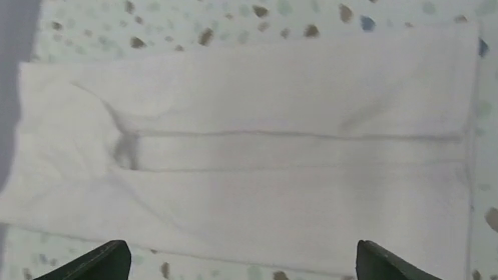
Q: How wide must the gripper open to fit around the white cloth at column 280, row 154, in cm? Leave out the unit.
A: 22.8
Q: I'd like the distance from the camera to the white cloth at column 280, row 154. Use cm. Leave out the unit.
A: 39.1
